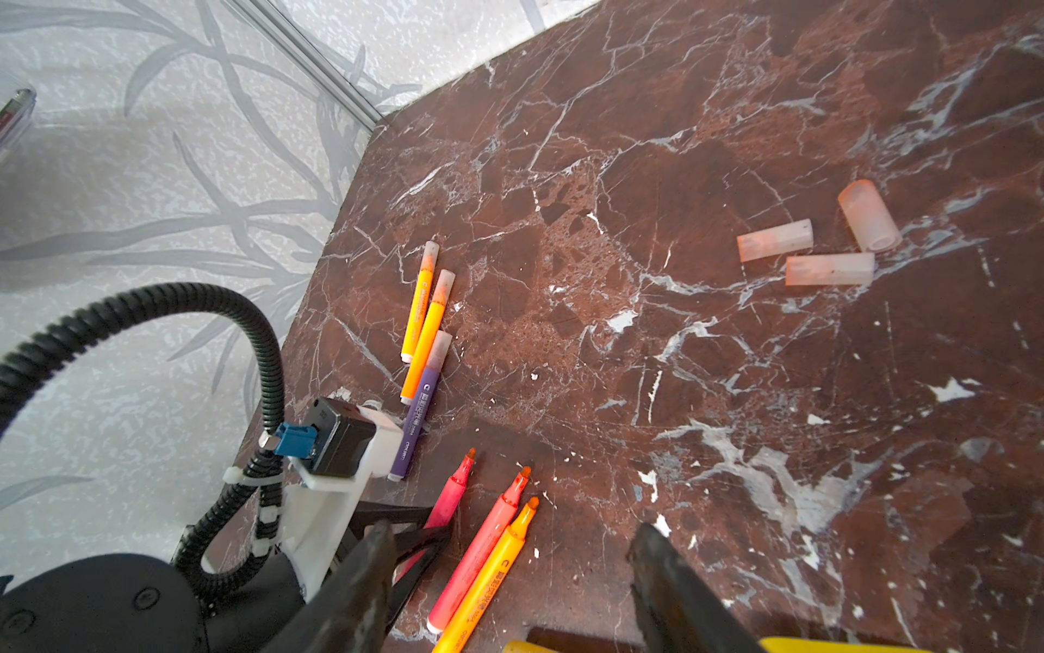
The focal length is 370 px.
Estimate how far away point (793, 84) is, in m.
0.254
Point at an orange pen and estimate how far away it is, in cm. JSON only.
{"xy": [440, 295], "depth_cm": 37.9}
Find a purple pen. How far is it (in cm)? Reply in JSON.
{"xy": [433, 368], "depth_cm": 34.7}
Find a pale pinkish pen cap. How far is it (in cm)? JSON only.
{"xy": [864, 209], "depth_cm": 19.4}
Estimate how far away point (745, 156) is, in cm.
25.5
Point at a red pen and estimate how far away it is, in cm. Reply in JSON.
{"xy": [505, 506], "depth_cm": 25.3}
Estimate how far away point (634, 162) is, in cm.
30.9
